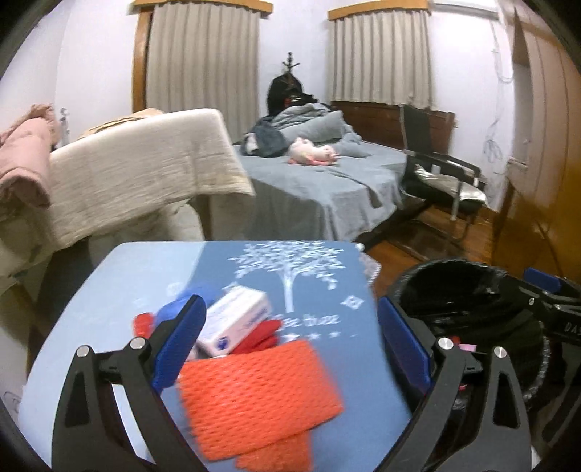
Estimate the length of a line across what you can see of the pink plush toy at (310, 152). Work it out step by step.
Real span ≈ 29.9 cm
Edges: (288, 149), (338, 157)
Span in pixels = √((338 − 288)² + (157 − 149)²) = 51 px
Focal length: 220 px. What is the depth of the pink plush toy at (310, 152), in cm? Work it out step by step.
Distance from the camera = focal length × real span / span in pixels = 220 × 29.9 / 51 = 129.0 cm
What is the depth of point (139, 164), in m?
0.489
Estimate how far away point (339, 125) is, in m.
1.544
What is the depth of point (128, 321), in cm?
26.5
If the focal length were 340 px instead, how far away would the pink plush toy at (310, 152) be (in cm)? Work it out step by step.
Distance from the camera = focal length × real span / span in pixels = 340 × 29.9 / 51 = 199.3 cm
